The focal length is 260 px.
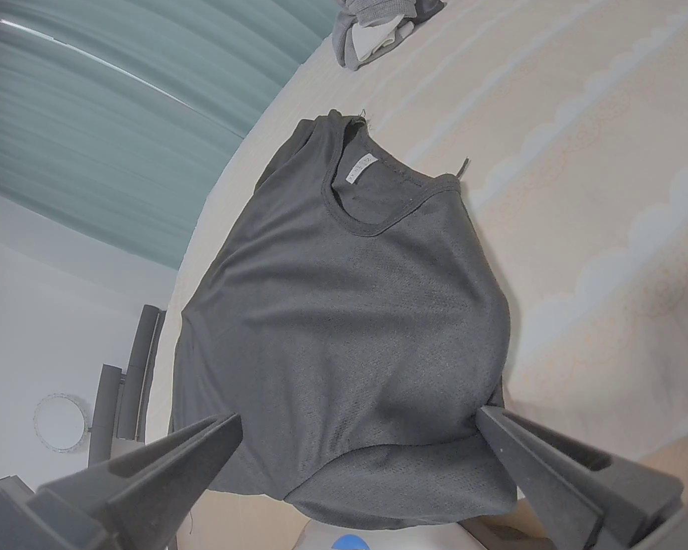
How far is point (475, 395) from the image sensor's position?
0.094m

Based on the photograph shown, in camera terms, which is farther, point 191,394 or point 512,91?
point 191,394

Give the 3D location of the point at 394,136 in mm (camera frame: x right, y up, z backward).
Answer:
(45, 126, -216)

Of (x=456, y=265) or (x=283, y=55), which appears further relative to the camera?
(x=283, y=55)

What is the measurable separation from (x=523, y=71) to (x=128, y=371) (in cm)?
262.8

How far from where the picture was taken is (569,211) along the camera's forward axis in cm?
9.0

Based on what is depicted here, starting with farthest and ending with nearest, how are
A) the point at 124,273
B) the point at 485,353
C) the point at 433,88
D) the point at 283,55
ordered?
the point at 124,273, the point at 283,55, the point at 433,88, the point at 485,353

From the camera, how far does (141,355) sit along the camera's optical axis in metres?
1.813

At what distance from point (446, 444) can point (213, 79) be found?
1.868 m

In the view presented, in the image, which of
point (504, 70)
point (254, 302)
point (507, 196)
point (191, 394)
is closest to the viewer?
point (507, 196)

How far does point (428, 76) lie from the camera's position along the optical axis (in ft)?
0.694

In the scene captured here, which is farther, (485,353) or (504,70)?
(504,70)

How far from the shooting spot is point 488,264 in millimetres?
114

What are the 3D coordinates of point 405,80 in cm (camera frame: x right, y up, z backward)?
(6.6, 21.3, -24.0)

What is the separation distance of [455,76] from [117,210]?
2623mm

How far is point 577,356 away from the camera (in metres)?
0.073

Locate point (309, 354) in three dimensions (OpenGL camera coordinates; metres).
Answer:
(-0.025, -0.058, -0.183)

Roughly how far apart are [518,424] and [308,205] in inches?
10.27

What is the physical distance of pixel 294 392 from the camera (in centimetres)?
18.2

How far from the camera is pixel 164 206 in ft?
6.131

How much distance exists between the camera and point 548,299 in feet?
0.289

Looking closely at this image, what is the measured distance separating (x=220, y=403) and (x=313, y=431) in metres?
0.188

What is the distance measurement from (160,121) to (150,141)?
179mm
